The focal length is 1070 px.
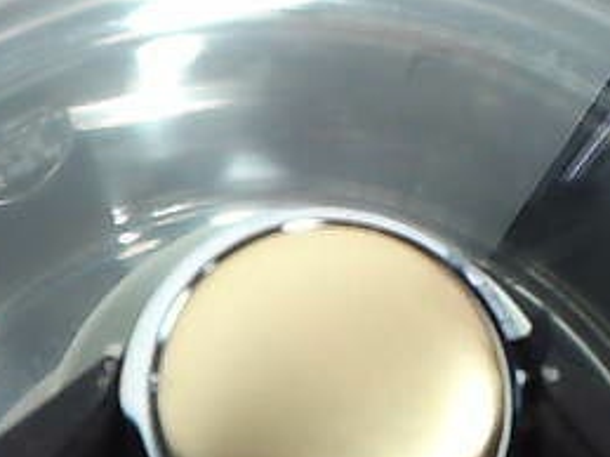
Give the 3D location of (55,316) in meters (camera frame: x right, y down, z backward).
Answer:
(-0.053, 0.019, -0.229)

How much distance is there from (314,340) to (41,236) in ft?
0.422

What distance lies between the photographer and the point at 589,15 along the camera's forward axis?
21.9cm

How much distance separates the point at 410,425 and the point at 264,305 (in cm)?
1.9

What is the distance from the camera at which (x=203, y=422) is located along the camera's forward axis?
10.6 centimetres

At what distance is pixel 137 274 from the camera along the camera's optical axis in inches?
5.67

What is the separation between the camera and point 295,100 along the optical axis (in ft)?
0.749

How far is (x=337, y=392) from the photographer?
108mm

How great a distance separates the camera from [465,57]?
22.5cm

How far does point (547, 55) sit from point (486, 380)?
0.417 ft

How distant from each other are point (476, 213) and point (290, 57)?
53 mm

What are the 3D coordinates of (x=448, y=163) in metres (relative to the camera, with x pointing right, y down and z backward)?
(0.031, -0.014, -0.232)

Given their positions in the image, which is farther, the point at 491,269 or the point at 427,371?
the point at 491,269

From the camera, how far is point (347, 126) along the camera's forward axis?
0.756 feet

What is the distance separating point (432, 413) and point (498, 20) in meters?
0.134

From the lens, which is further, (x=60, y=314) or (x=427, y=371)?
(x=60, y=314)

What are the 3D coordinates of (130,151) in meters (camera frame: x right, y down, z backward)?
(-0.037, -0.016, -0.226)

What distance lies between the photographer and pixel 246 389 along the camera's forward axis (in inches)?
4.25

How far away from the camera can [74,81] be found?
0.219m

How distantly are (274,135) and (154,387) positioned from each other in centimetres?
12.5
